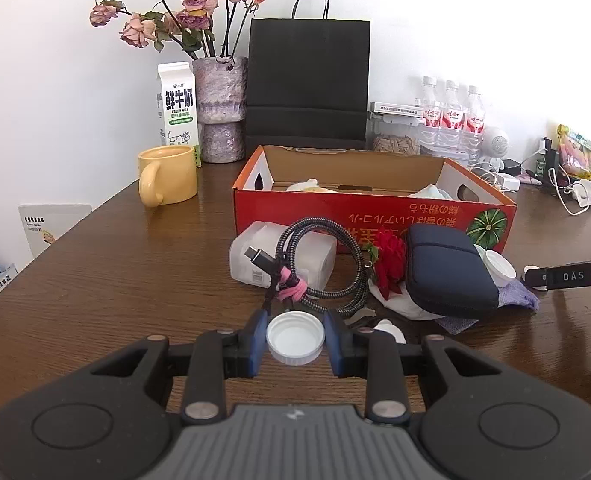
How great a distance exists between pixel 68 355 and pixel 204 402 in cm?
21.5

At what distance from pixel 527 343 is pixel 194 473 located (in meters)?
0.285

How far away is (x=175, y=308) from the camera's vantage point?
257 mm

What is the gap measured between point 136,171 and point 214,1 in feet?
1.750

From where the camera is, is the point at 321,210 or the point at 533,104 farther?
the point at 533,104

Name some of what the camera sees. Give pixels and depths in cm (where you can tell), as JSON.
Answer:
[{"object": "clear container", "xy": [247, 240]}, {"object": "bench", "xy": [97, 291], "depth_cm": 27.0}, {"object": "red box", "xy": [374, 218], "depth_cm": 32.1}]

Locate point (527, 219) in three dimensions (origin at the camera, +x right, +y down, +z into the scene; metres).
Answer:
(0.419, -0.037, 0.464)

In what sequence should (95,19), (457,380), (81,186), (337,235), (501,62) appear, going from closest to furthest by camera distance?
(457,380) < (337,235) < (95,19) < (501,62) < (81,186)

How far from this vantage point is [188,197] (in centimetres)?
48.8

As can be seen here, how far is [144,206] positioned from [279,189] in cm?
22.3

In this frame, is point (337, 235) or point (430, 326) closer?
point (430, 326)

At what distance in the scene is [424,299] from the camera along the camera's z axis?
0.658 feet

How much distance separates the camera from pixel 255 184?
410 millimetres

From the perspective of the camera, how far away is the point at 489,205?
0.309m

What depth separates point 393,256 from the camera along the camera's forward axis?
0.820 feet

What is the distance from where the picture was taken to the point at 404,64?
2.147 ft

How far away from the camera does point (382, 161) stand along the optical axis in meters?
0.515

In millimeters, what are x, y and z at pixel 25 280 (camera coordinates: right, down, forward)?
(-315, 48, 272)
